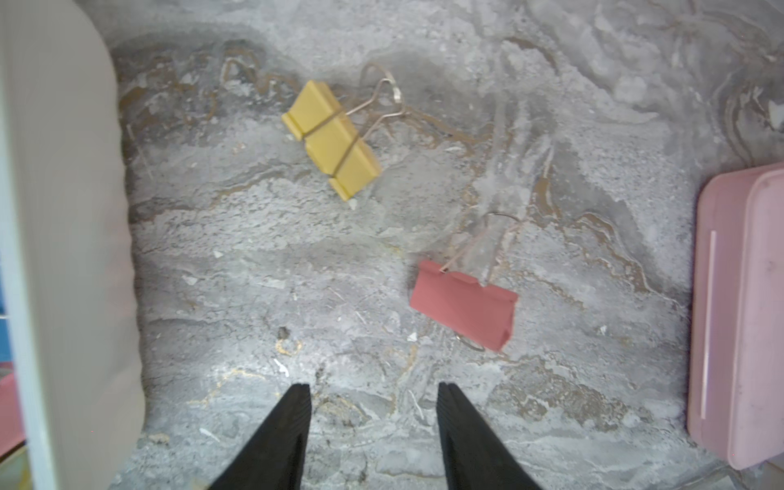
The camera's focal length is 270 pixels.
Q1. Looking from the camera, on which side of the yellow clip at (x=330, y=139) would you find the pink clip at (x=464, y=305), left or right?
A: right
B: left
A1. A

Q2. Suppose the pink clip at (x=464, y=305) is slid to the left in the camera's view while the gripper stays still. Relative to the gripper, is the pink clip at (x=464, y=305) moving toward it or away from it?
A: away from it
B: toward it
A2. B

